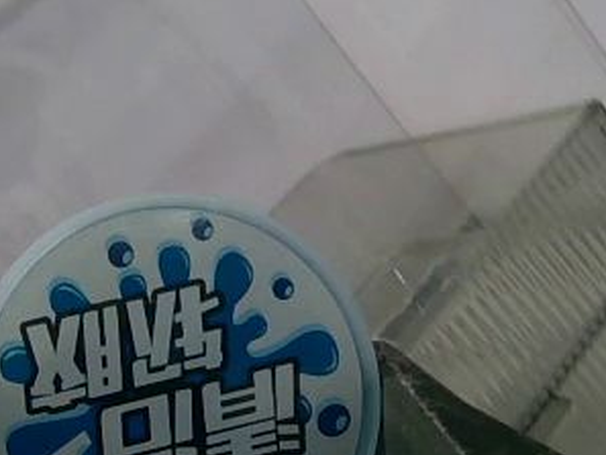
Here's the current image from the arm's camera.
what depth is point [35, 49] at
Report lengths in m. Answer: 0.537 meters
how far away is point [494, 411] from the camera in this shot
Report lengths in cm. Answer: 25.6 centimeters
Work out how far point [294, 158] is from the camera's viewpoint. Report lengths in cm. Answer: 62.0 centimeters
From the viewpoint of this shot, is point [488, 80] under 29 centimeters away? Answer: no
